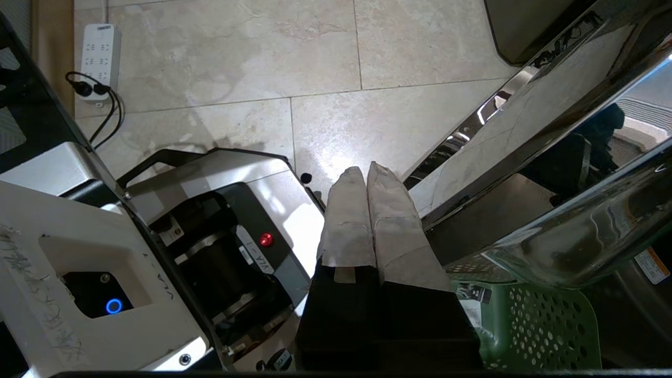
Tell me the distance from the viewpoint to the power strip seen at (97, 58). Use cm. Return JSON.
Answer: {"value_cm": 99}
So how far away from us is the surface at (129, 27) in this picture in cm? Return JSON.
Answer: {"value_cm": 102}
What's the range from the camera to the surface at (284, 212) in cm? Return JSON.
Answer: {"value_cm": 69}
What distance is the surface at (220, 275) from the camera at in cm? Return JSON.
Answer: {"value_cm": 73}
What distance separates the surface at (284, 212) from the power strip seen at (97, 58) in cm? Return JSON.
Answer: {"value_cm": 80}
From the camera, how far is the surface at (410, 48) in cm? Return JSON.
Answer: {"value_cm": 98}
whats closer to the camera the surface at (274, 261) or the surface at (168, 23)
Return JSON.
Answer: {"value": "surface at (274, 261)"}
